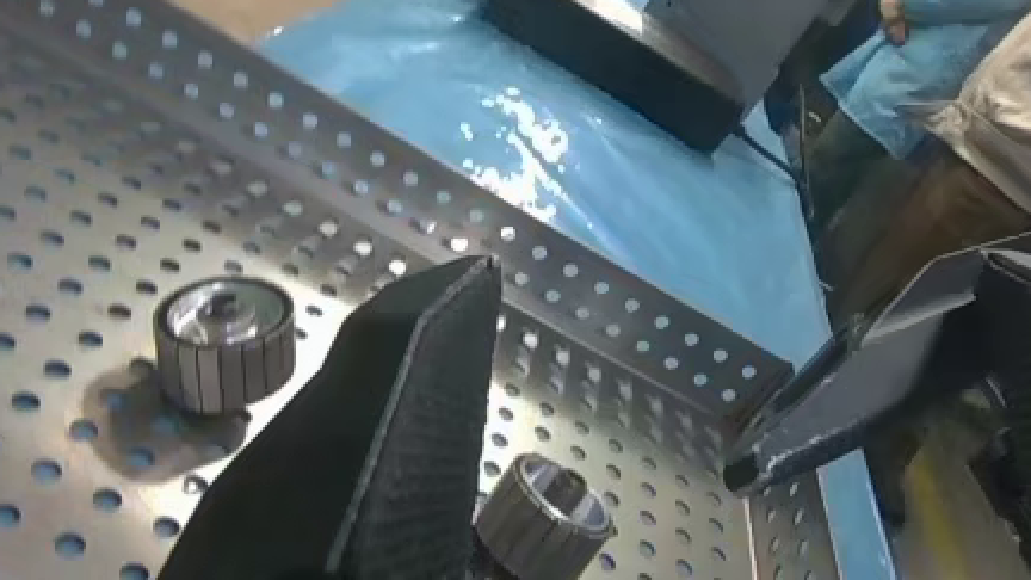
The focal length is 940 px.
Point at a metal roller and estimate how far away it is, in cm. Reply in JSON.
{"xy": [225, 347], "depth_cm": 23.7}
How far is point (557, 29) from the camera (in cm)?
70.5
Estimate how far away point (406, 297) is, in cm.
8.9
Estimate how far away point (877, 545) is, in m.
0.37
